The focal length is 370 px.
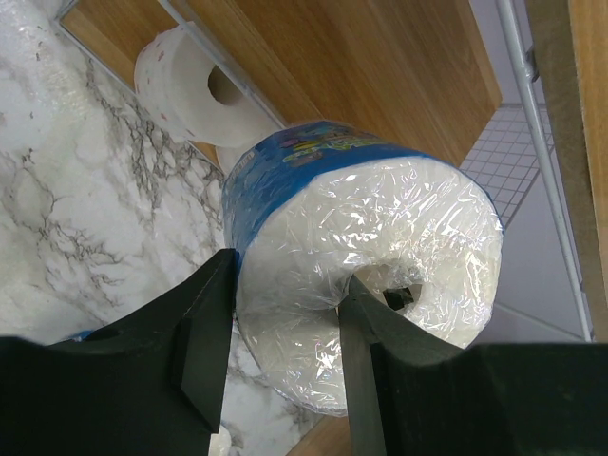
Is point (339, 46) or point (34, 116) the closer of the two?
point (339, 46)

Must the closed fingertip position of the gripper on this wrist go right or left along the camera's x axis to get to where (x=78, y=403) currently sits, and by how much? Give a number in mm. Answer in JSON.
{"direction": "left", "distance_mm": 20}

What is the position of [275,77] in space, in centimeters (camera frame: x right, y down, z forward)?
(-1.8, -9.3, 22.2)

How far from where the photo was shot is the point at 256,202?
0.13 meters

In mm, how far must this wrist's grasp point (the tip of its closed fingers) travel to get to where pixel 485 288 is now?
80

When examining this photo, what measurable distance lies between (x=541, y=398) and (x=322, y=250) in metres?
0.10

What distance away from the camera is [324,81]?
0.789 feet

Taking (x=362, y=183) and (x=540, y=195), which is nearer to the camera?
(x=362, y=183)

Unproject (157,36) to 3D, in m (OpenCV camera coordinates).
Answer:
(-0.148, -0.195, 0.366)

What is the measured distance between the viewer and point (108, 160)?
0.40m

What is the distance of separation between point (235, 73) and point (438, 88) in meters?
0.18

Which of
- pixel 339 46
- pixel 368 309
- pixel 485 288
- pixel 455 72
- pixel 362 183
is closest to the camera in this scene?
pixel 368 309

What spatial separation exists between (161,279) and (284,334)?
15.30 inches

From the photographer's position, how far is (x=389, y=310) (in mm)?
98

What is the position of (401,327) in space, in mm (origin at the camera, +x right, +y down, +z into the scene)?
(22, 22, 87)

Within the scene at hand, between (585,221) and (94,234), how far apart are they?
1.451 ft

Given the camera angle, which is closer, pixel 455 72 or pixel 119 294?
pixel 455 72

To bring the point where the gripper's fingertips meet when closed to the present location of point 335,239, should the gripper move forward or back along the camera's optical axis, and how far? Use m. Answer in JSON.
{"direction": "back", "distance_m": 0.024}

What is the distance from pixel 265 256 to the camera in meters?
0.12

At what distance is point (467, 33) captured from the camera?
309 mm

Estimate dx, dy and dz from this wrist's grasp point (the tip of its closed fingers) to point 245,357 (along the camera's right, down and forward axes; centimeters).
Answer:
(-9.0, 18.0, 44.1)

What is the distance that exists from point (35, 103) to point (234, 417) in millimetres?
388

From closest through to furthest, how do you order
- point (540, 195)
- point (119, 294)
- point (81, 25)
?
point (81, 25) < point (119, 294) < point (540, 195)

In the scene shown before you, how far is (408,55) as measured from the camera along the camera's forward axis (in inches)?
10.92

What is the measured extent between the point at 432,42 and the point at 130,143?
1.062 feet

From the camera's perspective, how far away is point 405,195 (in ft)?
0.42

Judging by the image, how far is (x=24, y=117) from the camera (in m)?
0.35
